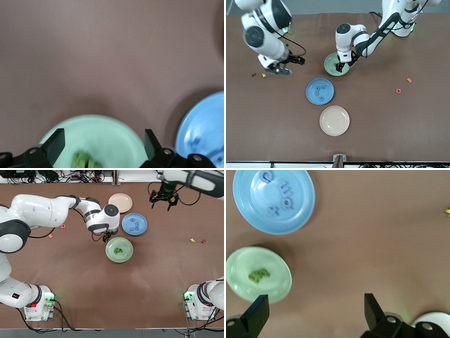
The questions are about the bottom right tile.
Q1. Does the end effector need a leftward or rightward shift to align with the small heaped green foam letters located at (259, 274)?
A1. left

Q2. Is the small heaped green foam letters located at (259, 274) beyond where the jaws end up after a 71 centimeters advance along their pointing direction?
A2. No.

